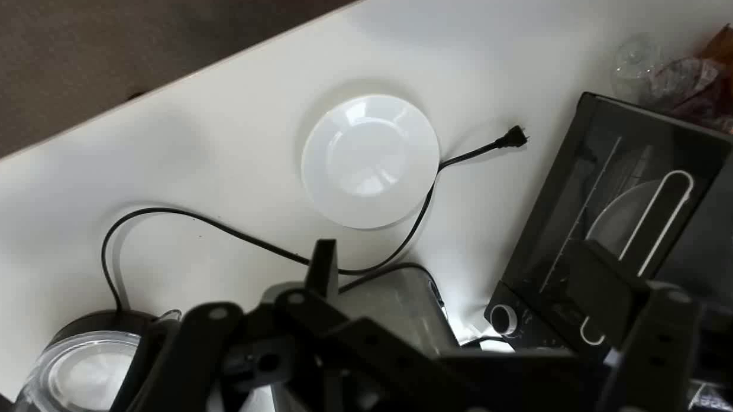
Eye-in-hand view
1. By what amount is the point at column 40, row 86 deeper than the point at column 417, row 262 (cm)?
It's 50.2 cm farther away.
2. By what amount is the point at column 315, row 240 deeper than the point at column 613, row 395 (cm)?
It's 49.4 cm farther away.
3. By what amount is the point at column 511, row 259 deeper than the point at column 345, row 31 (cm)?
It's 17.6 cm farther away.
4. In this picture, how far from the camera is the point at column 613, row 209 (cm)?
Roughly 48.0 cm from the viewpoint.
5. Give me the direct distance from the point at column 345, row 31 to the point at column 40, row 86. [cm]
Around 104.9 cm.
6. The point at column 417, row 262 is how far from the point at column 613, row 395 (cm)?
About 55.2 cm, straight-line.
